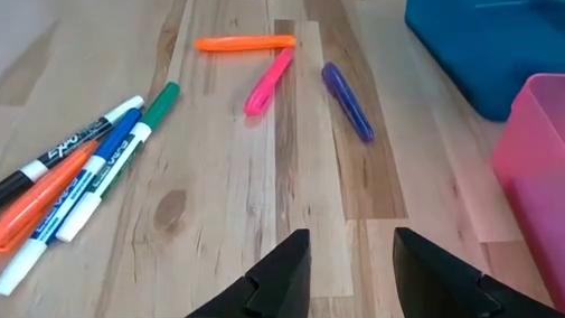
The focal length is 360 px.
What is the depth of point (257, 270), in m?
0.077
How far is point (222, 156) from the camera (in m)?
0.255
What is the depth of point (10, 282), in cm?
18.5
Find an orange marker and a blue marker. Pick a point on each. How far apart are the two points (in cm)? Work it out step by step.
Orange marker: pixel (29, 207), depth ≈ 20.7 cm
Blue marker: pixel (25, 260), depth ≈ 19.1 cm
Gap across the image ≈ 2.9 cm
Depth gap = 20.7 - 19.1 = 1.6 cm
Straight-line distance = √(gap across the image² + depth gap²) = √(2.9² + 1.6²) = 3.3 cm
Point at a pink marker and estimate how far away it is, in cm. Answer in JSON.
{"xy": [261, 96], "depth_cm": 28.3}
